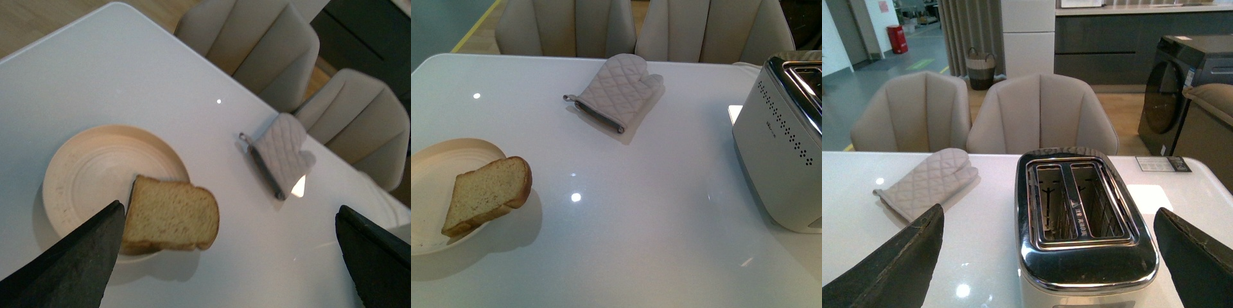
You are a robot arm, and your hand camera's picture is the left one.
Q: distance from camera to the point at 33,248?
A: 0.312 m.
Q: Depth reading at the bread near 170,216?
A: That's 0.380 m.
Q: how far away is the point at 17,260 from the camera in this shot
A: Estimated at 0.301 m.
